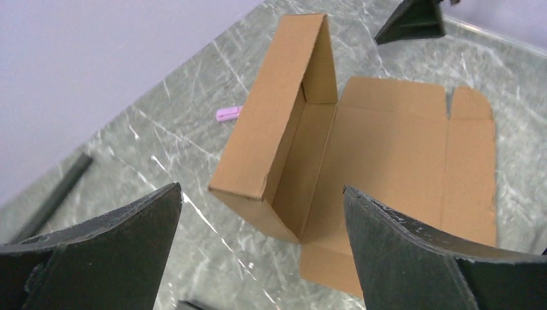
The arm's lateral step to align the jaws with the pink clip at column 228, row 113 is 8.1 cm to the left.
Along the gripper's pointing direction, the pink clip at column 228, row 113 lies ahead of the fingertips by 31.7 cm.
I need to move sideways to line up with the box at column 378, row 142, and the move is 17.9 cm to the right.
